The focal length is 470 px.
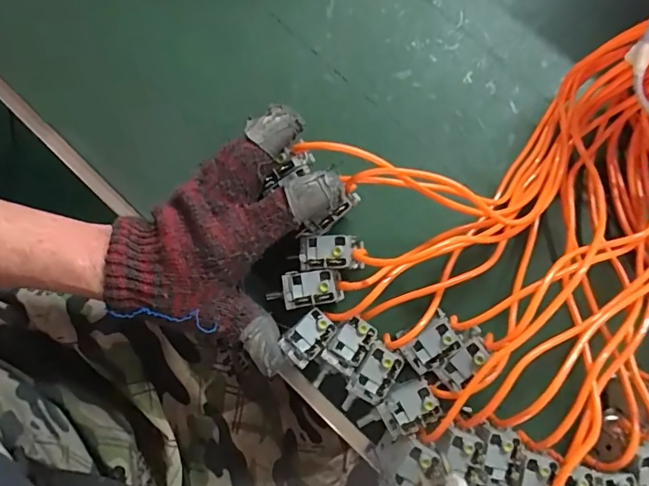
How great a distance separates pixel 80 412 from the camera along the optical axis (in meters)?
0.363

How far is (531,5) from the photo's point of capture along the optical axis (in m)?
0.427

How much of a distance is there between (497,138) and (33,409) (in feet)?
1.388

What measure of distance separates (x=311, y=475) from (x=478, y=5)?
0.453 metres

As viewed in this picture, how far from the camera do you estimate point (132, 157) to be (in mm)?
564

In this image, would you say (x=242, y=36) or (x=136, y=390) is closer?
(x=136, y=390)

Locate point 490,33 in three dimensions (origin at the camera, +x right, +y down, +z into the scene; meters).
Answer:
(0.145, -0.184, 0.418)

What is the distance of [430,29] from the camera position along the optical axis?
1.345 ft

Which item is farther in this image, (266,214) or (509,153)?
(509,153)

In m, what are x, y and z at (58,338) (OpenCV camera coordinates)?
(-0.217, 0.078, 0.375)

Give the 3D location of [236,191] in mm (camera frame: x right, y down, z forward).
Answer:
(-60, -34, 315)

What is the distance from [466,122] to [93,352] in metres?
0.359

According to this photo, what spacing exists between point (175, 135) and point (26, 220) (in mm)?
266

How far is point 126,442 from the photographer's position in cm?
37.2

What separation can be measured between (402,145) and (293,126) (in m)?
0.112

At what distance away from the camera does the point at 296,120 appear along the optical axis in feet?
1.066

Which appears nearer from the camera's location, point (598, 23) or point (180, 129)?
point (598, 23)

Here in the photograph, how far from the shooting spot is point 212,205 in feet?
1.039

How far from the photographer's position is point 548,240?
1.259ft

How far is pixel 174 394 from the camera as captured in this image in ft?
1.323

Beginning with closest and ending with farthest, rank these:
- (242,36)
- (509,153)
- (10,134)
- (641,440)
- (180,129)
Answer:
1. (641,440)
2. (509,153)
3. (242,36)
4. (180,129)
5. (10,134)

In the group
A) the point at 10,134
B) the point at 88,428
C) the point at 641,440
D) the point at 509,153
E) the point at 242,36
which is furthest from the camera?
the point at 10,134

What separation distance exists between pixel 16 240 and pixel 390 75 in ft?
1.021
